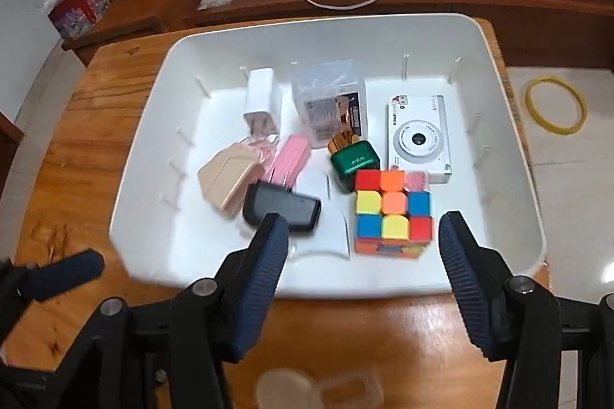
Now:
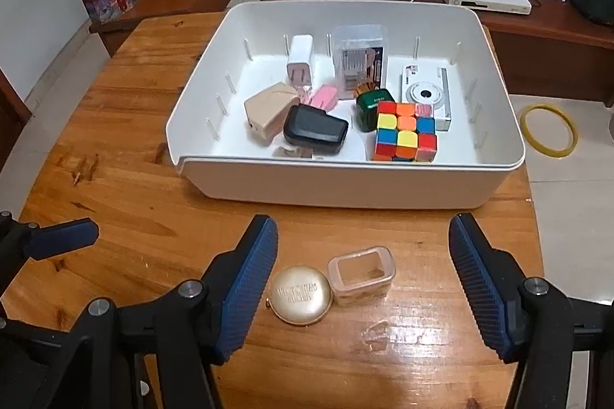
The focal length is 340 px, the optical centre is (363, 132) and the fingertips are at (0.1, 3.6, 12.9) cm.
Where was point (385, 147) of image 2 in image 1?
[367, 240]
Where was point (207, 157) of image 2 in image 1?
[152, 279]
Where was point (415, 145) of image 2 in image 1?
[405, 235]
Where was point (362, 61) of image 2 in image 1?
[333, 110]
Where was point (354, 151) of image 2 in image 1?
[332, 232]
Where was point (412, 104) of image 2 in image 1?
[400, 171]
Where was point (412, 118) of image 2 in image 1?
[401, 194]
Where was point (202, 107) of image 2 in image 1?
[151, 183]
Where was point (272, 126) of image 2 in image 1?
[232, 203]
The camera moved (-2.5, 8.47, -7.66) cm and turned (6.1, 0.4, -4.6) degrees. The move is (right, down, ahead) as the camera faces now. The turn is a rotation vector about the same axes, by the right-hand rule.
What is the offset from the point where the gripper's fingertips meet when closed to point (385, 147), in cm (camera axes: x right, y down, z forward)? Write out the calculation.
Same point in image 1: (367, 240)
Lens distortion: small
Corrected for the turn = (367, 240) rotated by (-6.1, -0.4, 4.6) degrees = (354, 281)
Parallax in y = 281 - 147 = 134 px
Pixels from centre = 281 - 132 = 149 px
Depth = (focal length * move down - pixels from centre * move ahead) / parallax = (340 * 8.47 - 149 * (-7.66)) / 134 = (2879.8 - (-1141.34)) / 134 = 4021.14 / 134 = 30.0 cm
Right of the camera = (x - centre x) * depth / focal length = (385 - 363) * 30.0 / 340 = 1.9 cm
Down from the camera = (y - centre y) * depth / focal length = (147 - 132) * 30.0 / 340 = 1.3 cm
Offset = (right, down, depth) - fingertips = (1.9, 1.3, 30.0) - (0.1, 3.6, 12.9) = (1.8, -2.3, 17.1) cm
If I closed now, would that point be between the fingertips? no
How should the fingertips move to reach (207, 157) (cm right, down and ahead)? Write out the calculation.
Same point in image 1: (152, 279)
Lens distortion: too large to triangulate
Estimated depth: about 24.6 cm
Right of the camera: about -12.3 cm
Down from the camera: about 2.0 cm
Offset = (right, down, depth) - fingertips = (-12.3, 2.0, 24.6) - (0.1, 3.6, 12.9) = (-12.4, -1.6, 11.7) cm
If I closed now, would that point be between the fingertips? no
